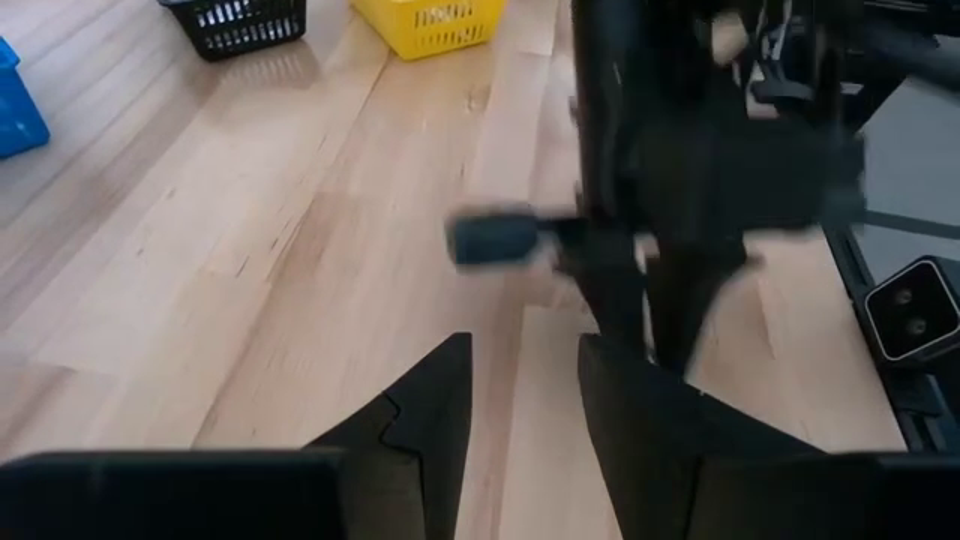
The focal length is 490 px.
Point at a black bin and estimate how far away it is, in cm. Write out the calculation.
Pixel: (231, 27)
Edges: (185, 30), (305, 30)
Size in pixels = 305 - 185 = 120 px
True size ≈ 9.0 cm
Distance = focal length · true size / size in pixels = 490 · 9.0 / 120 = 36.8 cm
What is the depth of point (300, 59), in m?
0.40
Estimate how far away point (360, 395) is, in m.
0.23
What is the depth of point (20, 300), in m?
0.25
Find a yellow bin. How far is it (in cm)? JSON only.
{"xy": [428, 27], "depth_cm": 38.2}
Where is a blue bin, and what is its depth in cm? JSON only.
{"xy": [24, 134], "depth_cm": 30.5}
